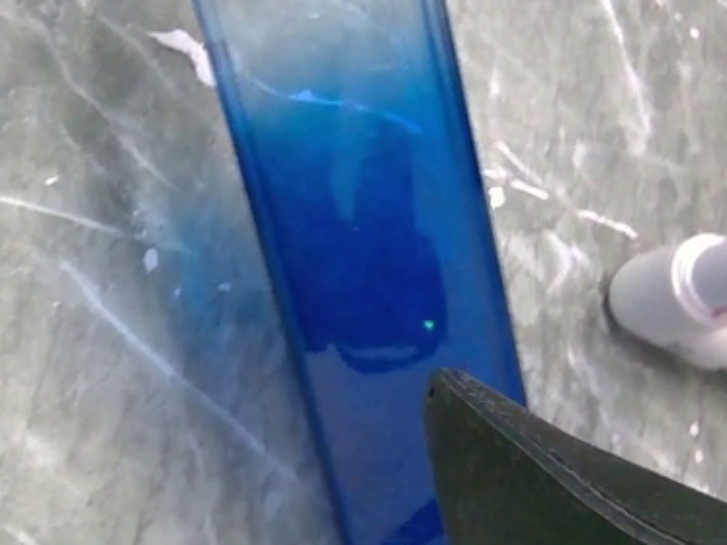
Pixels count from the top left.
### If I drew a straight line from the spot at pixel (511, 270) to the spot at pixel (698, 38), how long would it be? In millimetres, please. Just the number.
146

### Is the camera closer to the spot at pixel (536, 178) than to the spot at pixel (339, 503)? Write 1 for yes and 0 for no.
0

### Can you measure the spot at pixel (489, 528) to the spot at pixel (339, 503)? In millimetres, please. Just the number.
128

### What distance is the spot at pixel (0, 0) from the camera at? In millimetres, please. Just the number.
303

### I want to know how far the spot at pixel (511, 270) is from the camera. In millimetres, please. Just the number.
354

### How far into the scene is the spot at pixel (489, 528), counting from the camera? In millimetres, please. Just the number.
119

